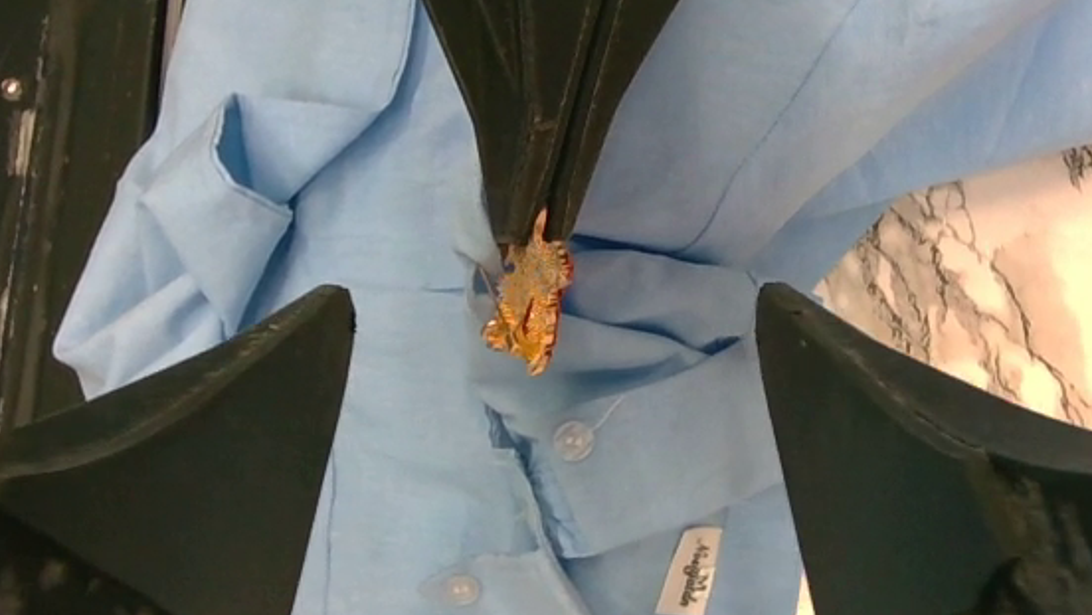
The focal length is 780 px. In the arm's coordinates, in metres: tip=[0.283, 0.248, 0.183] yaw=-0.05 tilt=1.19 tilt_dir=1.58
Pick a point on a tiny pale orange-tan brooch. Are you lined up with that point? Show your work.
Tiny pale orange-tan brooch: pixel (535, 277)
Spot straight below the gripper: (599, 349)
Error right in the image ≈ -0.009 m
Error up in the image ≈ 0.011 m
Image right, in the arm's axes = (cos(yaw), sin(yaw)) = (cos(-0.05), sin(-0.05)) = (0.999, -0.050)
Image up, in the arm's axes = (-sin(yaw), cos(yaw)) = (0.050, 0.999)
Move = error right × image right + error up × image up = -0.009 × (0.999, -0.050) + 0.011 × (0.050, 0.999) = (-0.008, 0.011) m
Target = tip + move = (0.283, 0.248) + (-0.008, 0.011) = (0.275, 0.259) m
Length of the move = √((-0.008)² + 0.011²) = 0.014 m
Lined up (within 0.02 m)? 0.014 < 0.02, so yes
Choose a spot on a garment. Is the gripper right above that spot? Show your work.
Garment: pixel (901, 28)
Spot straight below the gripper: (599, 349)
Error right in the image ≈ 0.084 m
Error up in the image ≈ 0.077 m
Image right, in the arm's axes = (cos(yaw), sin(yaw)) = (cos(-0.05), sin(-0.05)) = (0.999, -0.050)
Image up, in the arm's axes = (-sin(yaw), cos(yaw)) = (0.050, 0.999)
Move = error right × image right + error up × image up = 0.084 × (0.999, -0.050) + 0.077 × (0.050, 0.999) = (0.088, 0.073) m
Target = tip + move = (0.283, 0.248) + (0.088, 0.073) = (0.371, 0.321) m
Length of the move = √(0.088² + 0.073²) = 0.114 m
Lined up (within 0.02 m)? 0.114 ≥ 0.02, so no
